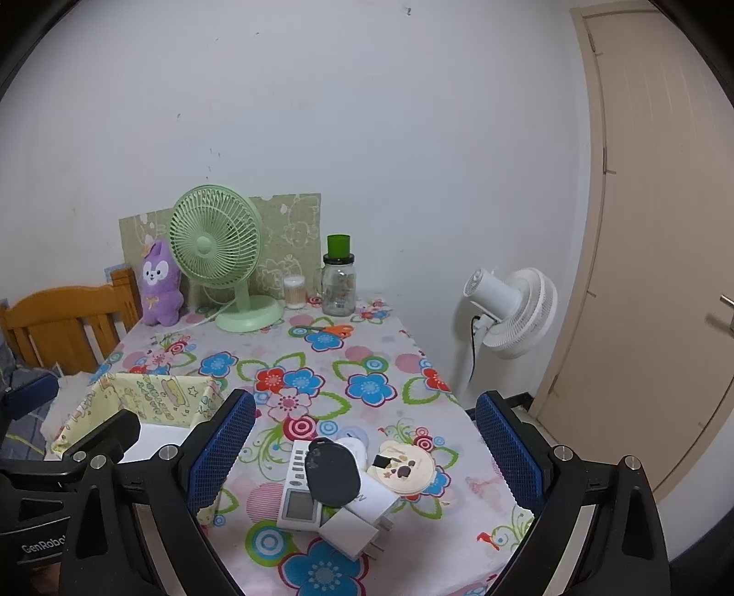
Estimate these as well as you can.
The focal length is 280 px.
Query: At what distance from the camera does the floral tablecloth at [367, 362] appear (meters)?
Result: Approx. 0.507 m.
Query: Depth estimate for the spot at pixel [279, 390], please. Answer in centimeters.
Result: Approx. 42.8 cm.
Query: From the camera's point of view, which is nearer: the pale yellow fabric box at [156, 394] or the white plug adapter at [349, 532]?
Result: The white plug adapter.
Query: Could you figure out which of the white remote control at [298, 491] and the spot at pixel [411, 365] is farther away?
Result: The spot at pixel [411, 365].
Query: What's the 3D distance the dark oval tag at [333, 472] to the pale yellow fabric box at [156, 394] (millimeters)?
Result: Approx. 253 mm.
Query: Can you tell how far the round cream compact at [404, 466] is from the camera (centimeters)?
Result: Approx. 30.0 cm.
